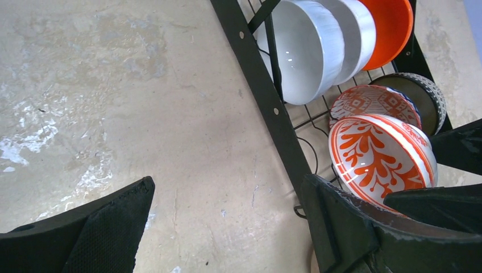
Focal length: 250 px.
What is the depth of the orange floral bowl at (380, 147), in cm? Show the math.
Physical span ≈ 9.6 cm
Opposite edges: (343, 182), (421, 131)
Span in pixels = √((421 − 343)² + (182 − 131)²) = 93 px
Depth = focal length × physical span ÷ span in pixels = 250 × 9.6 ÷ 93 = 25.8 cm
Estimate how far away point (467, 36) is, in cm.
56.4
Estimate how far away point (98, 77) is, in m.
0.27
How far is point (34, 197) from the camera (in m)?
0.23
